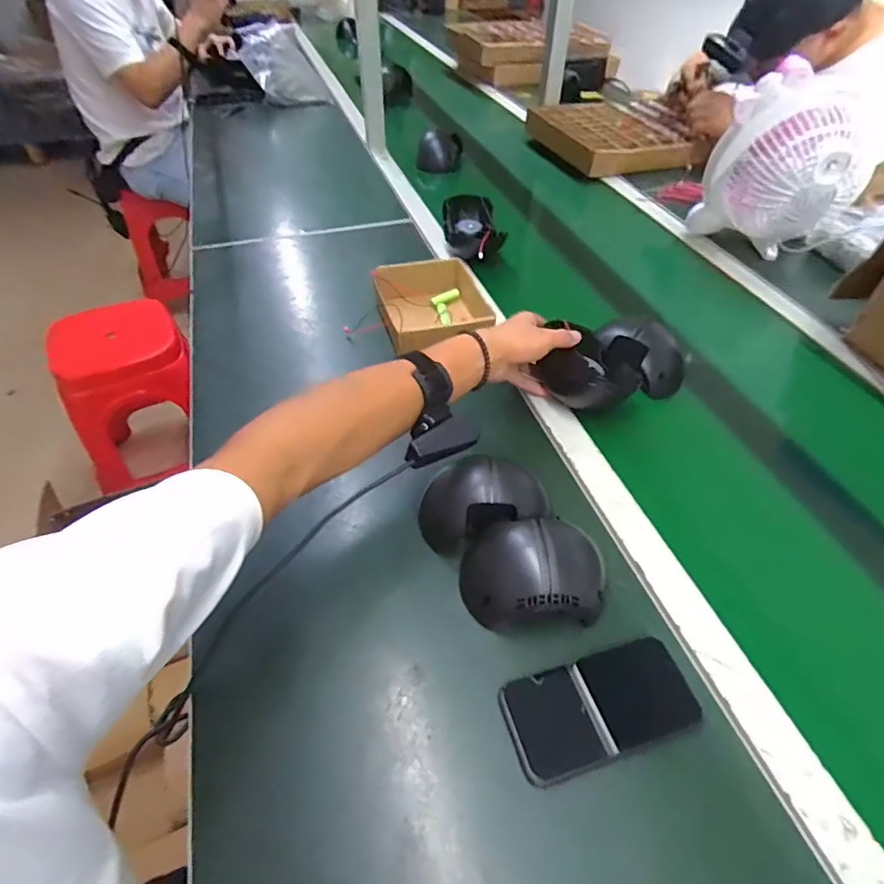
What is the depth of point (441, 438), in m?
0.485
